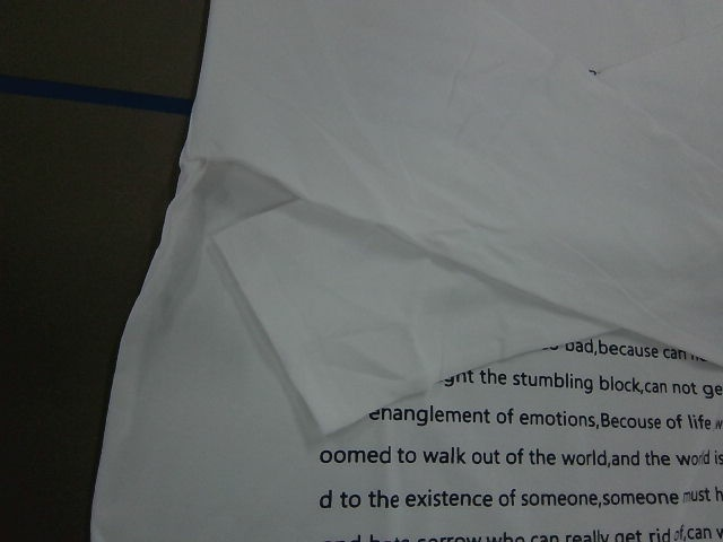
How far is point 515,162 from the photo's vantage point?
35.1cm

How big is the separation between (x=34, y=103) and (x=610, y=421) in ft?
1.256

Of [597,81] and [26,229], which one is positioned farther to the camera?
[597,81]

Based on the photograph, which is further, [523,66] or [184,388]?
[523,66]

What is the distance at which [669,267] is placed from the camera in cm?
36.2

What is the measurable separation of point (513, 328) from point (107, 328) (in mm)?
230

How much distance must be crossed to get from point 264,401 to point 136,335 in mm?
74

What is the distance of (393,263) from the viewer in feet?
1.027

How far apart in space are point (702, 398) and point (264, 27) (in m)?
0.372

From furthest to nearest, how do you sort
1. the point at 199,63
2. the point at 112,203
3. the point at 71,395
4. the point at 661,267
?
the point at 661,267, the point at 199,63, the point at 112,203, the point at 71,395

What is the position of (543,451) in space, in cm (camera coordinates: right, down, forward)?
(10.8, 10.6, 31.3)

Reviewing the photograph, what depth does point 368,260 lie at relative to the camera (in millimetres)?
310

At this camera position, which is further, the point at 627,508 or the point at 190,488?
the point at 627,508

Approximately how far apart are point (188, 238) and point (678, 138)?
0.357 m

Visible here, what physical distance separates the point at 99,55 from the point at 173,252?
0.399 ft

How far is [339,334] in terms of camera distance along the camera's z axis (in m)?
0.296

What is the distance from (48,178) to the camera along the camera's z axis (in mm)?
277

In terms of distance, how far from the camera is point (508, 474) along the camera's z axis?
0.305 m

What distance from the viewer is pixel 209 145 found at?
30.1cm

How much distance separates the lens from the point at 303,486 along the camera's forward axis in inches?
10.82

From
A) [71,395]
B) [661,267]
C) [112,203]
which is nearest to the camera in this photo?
[71,395]

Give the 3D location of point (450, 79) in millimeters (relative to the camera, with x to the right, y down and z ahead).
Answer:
(59, -131, 353)

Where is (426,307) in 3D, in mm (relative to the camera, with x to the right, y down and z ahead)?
(38, 20, 312)
